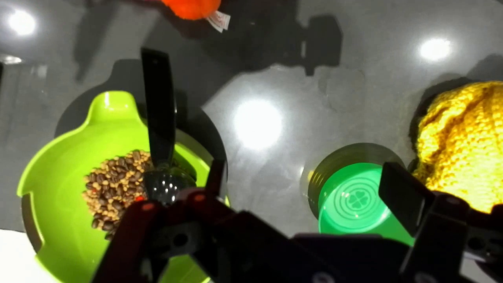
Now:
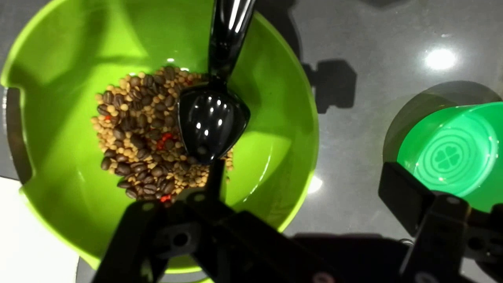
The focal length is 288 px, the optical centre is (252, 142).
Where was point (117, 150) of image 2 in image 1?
[102, 212]
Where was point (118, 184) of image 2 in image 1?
[105, 238]
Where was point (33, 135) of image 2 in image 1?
[40, 214]
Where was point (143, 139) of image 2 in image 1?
[121, 203]
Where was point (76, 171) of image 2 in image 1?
[73, 232]
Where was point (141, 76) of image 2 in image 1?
[116, 159]
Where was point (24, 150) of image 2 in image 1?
[34, 226]
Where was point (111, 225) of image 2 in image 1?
hidden
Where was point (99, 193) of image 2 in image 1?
[91, 247]
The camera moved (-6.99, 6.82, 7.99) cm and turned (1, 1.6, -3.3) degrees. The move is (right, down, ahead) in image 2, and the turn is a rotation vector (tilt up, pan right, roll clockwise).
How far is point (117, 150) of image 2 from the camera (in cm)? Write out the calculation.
In image 1: (102, 212)
Lens distortion: small
Without the rotation = (102, 212) rotated by (-1, -1.6, 3.3) degrees = (87, 209)
Disparity in y = 209 − 150 = 59 px
Pixels from centre = 209 − 142 = 67 px
Depth = (focal length × move down − pixels from centre × move ahead) / disparity = (288 × 6.82 − 67 × 7.99) / 59 = (1964.16 − 535.33) / 59 = 1428.83 / 59 = 24.2 cm
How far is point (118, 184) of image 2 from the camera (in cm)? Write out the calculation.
In image 1: (105, 238)
Lens distortion: small
Without the rotation = (105, 238) rotated by (-1, -1.6, 3.3) degrees = (88, 236)
Disparity in y = 236 − 184 = 52 px
Pixels from centre = 236 − 142 = 94 px
Depth = (focal length × move down − pixels from centre × move ahead) / disparity = (288 × 6.82 − 94 × 7.99) / 52 = (1964.16 − 751.06) / 52 = 1213.1 / 52 = 23.3 cm
